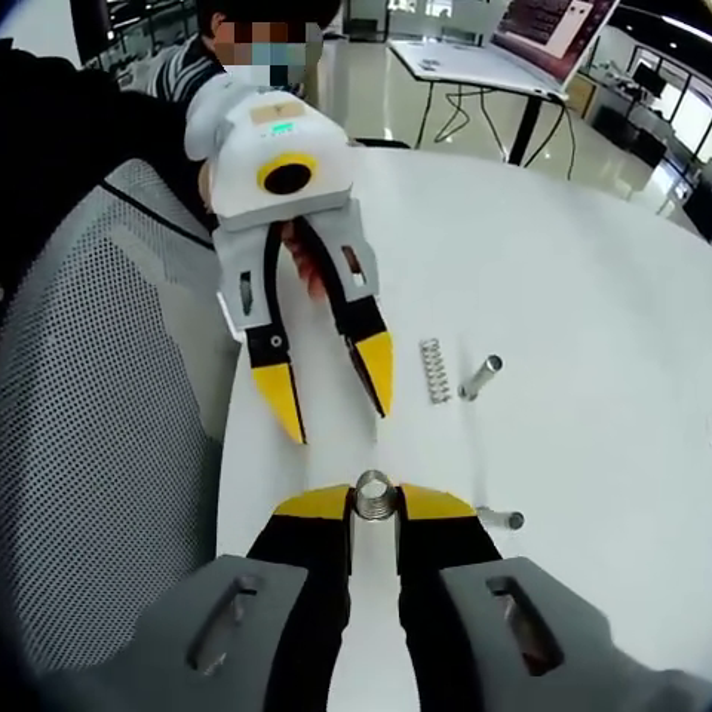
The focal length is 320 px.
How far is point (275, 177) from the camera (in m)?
0.121
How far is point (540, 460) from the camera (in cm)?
21.8
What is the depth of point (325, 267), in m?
0.182
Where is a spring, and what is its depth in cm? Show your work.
Position in the image: (435, 371)
Edges: (429, 340), (442, 403)
Size in the image = sqrt((442 - 429)^2 + (403 - 340)^2) = 64 px
True size: about 5.2 cm
Distance from the camera = focal length * true size / size in the image = 320 * 5.2 / 64 = 26.0 cm
